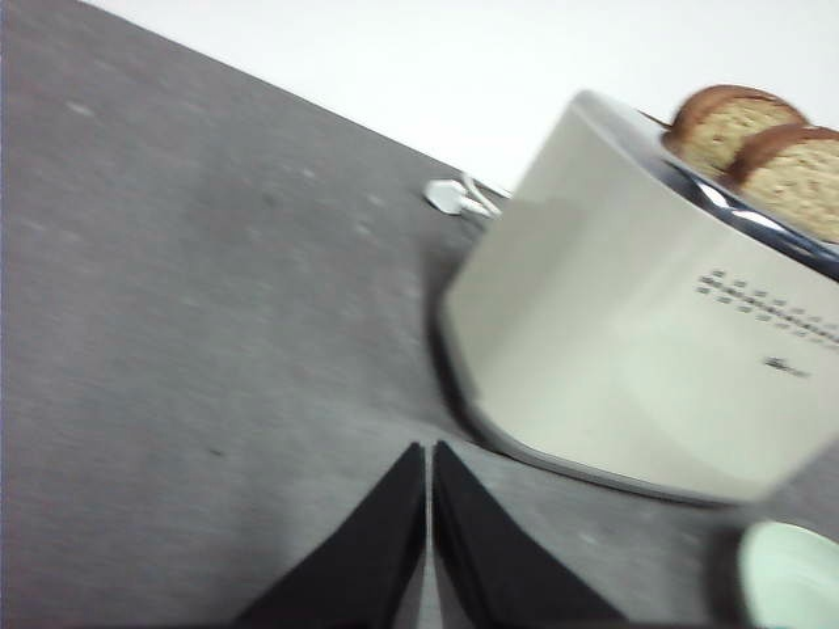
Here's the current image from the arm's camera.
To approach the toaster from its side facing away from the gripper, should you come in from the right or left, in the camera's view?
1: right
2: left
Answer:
1
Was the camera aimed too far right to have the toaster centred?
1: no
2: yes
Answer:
1
